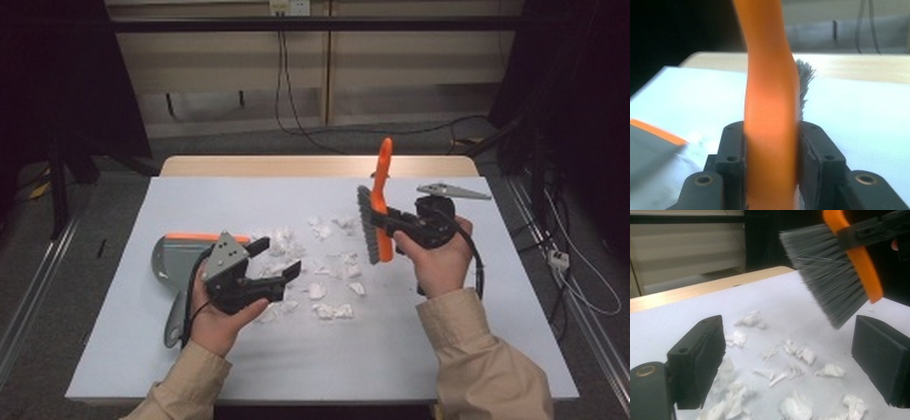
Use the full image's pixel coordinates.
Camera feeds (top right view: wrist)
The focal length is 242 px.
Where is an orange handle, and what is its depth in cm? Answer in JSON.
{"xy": [771, 154], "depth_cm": 8.6}
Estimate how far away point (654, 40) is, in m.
1.189
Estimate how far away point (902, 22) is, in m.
1.241
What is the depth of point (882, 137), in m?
0.276
